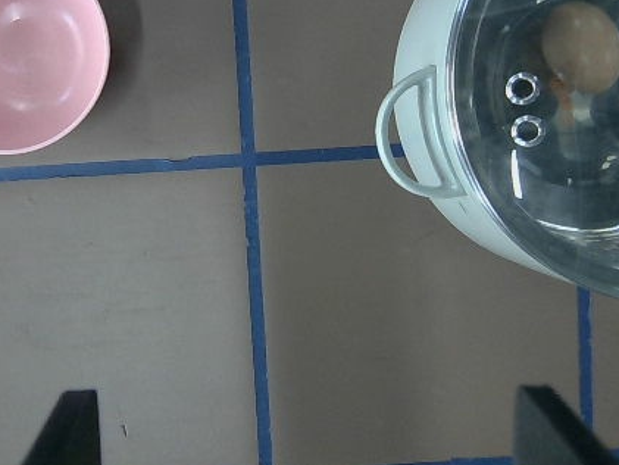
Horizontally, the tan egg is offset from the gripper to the right.
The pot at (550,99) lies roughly 334mm from the fingertips.
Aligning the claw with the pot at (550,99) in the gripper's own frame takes 177mm right and 67mm up.
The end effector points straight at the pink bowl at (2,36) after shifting 186mm left and 110mm up.
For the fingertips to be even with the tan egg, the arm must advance 261mm.
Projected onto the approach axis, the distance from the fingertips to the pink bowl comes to 328mm.
